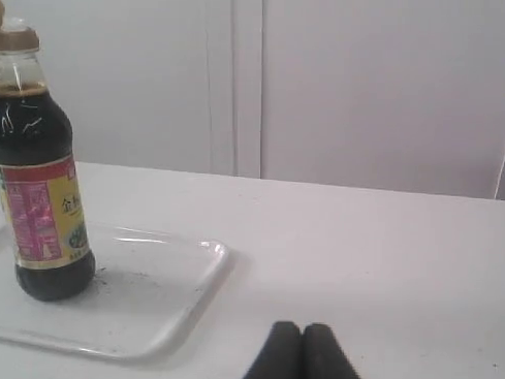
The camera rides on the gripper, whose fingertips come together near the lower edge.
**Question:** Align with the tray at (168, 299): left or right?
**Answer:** I'm going with left.

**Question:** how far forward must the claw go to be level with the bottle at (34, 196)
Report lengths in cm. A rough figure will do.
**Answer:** 29 cm more.

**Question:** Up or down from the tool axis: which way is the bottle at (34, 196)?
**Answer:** Move the gripper down.

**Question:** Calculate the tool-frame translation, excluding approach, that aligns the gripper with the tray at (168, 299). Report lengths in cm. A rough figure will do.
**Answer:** Go 12 cm to the left and 15 cm down.

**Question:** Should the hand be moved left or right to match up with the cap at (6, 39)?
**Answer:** Left.

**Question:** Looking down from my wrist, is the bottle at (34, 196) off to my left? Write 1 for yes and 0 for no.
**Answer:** 1

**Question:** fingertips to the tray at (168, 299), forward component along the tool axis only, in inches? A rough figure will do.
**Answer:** Roughly 12 in ahead of the tips.

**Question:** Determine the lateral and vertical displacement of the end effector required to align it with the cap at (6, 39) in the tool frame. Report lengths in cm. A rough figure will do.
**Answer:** Aligning the claw with the cap at (6, 39) in the end effector's frame takes 21 cm to the left and 7 cm up.

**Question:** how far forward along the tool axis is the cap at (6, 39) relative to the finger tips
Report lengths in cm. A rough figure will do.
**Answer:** 29 cm ahead.

